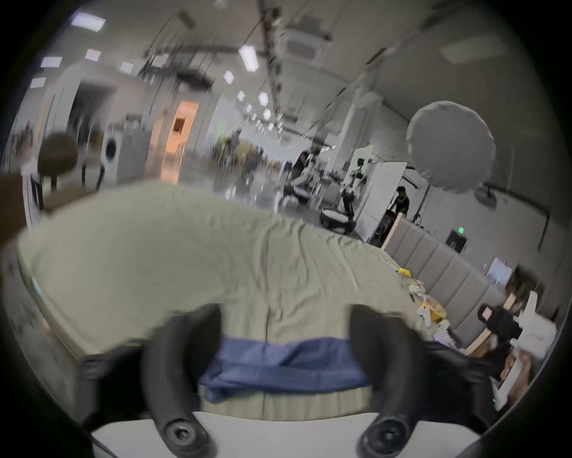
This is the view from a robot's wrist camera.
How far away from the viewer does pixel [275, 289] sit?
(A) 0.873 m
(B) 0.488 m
(B) 0.488 m
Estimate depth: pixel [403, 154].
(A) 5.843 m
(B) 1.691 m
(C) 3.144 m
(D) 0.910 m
(A) 5.843 m
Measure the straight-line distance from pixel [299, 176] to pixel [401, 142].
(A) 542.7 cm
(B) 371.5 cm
(A) 542.7 cm
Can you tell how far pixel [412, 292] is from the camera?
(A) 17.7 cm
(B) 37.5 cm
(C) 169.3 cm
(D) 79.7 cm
(D) 79.7 cm
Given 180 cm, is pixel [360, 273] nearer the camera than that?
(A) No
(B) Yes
(B) Yes
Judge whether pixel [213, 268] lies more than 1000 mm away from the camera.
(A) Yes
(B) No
(B) No
